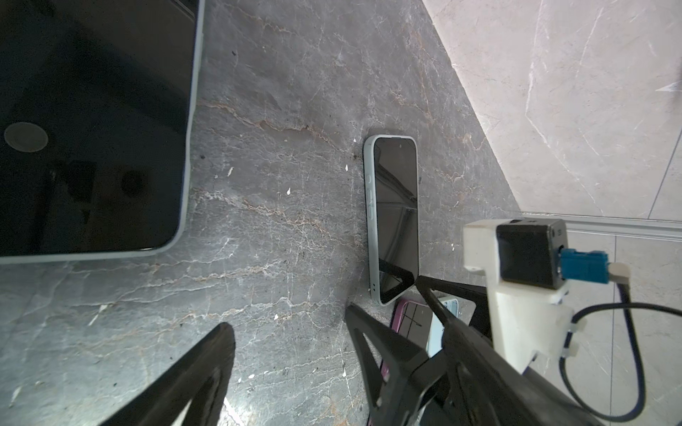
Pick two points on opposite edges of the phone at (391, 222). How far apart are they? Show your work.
Real span ~ 15.1 cm
Opposite edges: (389, 135), (394, 299)
Span in the image = sqrt((394 - 389)**2 + (299 - 135)**2) = 164 px
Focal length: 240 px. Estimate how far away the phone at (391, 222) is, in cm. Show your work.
Depth = focal length * real span / span in the image = 240 * 15.1 / 164 = 22.1 cm
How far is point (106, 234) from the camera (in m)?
0.098
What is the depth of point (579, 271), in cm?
12.1
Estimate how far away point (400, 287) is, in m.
0.247
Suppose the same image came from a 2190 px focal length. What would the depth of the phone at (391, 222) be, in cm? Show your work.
Depth = focal length * real span / span in the image = 2190 * 15.1 / 164 = 201.6 cm
